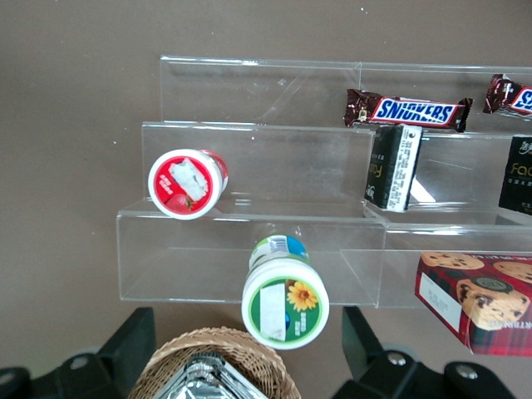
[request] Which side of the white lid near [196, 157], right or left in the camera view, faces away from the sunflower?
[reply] left
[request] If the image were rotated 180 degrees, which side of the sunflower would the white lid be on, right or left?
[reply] right
